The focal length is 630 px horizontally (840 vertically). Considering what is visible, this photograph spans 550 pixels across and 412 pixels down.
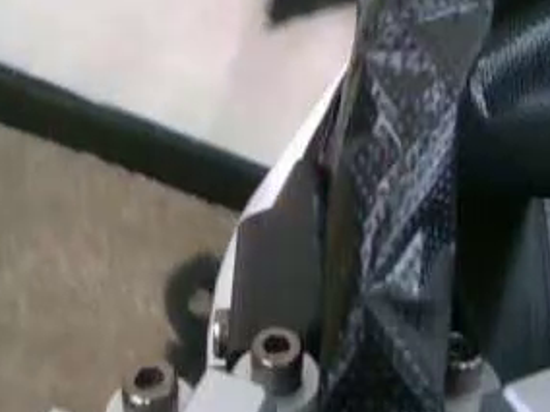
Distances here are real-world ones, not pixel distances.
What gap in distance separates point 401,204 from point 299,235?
0.035 metres

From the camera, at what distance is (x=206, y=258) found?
1.785ft

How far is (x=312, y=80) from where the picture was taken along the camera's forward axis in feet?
1.566

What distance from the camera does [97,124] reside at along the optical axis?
512 millimetres

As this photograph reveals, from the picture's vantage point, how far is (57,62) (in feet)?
1.562

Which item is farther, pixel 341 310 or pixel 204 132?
pixel 204 132

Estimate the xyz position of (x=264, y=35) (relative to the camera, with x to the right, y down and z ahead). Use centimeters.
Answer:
(-0.7, -9.2, 45.2)

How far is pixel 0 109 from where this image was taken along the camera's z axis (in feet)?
1.646

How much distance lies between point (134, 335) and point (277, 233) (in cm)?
39.6

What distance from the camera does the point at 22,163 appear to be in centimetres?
50.7

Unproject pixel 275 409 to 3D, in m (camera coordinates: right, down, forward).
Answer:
(0.000, 0.021, 0.086)

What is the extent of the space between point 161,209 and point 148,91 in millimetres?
86

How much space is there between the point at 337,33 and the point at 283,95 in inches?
2.45

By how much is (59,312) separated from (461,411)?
16.95 inches

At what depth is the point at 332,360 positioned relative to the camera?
87mm

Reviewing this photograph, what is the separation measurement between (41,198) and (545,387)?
0.477 m

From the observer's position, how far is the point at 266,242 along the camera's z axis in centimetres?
11.8

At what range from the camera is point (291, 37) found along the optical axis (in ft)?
1.482

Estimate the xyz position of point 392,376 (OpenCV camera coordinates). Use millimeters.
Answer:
(16, 17, 84)
